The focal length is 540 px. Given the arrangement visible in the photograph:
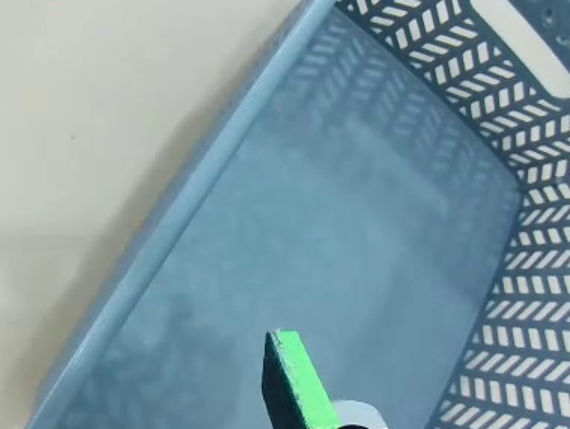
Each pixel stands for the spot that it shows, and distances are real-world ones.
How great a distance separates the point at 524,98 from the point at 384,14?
0.095 meters

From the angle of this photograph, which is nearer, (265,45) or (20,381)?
(20,381)

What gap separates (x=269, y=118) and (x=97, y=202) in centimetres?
9.8

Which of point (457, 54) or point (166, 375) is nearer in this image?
point (166, 375)

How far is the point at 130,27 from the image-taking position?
257 mm

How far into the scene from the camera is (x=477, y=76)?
303 mm

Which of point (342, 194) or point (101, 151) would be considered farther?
point (342, 194)

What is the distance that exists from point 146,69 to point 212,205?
7.5cm

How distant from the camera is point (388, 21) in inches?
11.88

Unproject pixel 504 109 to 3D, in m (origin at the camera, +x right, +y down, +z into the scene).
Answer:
(0.135, -0.063, 0.313)

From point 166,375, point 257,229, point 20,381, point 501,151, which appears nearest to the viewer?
point 20,381

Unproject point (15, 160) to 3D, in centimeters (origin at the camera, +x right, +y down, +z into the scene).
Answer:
(-12.1, -2.5, 22.6)

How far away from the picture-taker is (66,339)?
0.744ft

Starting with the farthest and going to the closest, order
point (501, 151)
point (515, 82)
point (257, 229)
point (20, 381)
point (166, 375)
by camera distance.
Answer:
1. point (501, 151)
2. point (515, 82)
3. point (257, 229)
4. point (166, 375)
5. point (20, 381)

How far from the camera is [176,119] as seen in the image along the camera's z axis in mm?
262

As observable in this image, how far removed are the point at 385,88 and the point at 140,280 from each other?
0.232m

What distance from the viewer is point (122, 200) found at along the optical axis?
24.6 centimetres

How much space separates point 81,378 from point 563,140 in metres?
0.303

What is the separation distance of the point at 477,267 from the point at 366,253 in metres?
0.087

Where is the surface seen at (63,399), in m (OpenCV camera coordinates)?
(-0.049, 0.042, 0.112)

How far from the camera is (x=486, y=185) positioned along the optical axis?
1.127ft

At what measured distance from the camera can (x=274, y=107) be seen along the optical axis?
282 millimetres

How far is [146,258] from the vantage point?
4.98 inches
